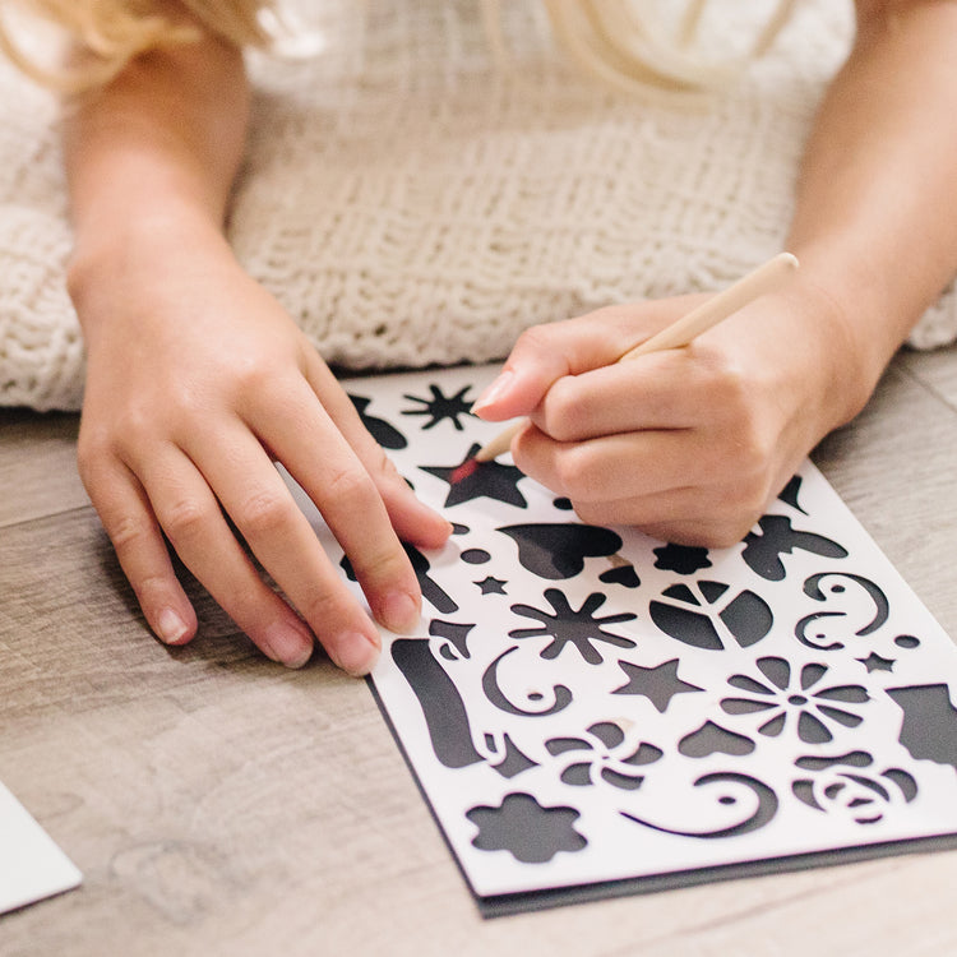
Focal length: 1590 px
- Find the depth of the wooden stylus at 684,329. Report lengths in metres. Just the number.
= 0.523
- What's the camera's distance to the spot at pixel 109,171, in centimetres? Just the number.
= 64.7
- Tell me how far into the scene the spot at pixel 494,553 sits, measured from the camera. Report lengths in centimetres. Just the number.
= 56.2
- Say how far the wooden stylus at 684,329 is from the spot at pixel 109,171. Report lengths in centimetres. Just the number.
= 26.2
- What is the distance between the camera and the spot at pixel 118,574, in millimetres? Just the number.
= 548
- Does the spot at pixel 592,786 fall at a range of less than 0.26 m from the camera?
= no
